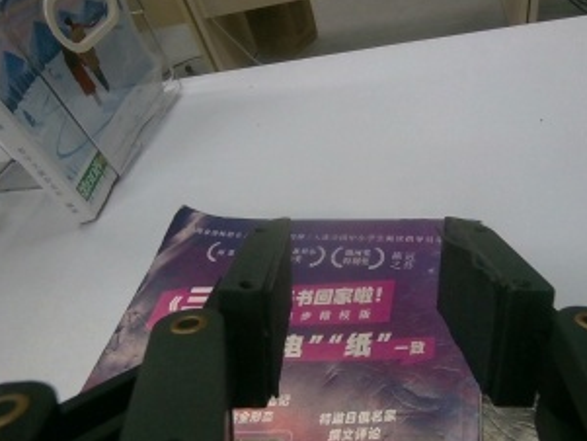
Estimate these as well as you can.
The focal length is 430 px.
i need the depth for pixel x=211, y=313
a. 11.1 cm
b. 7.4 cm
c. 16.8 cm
b

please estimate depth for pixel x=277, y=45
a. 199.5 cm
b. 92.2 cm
a

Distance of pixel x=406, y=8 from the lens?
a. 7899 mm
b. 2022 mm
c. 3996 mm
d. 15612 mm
b

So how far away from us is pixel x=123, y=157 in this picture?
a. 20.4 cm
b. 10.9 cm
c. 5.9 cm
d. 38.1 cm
d

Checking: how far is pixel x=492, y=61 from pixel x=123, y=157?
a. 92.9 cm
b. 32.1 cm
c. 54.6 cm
b

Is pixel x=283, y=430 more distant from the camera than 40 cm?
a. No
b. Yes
a

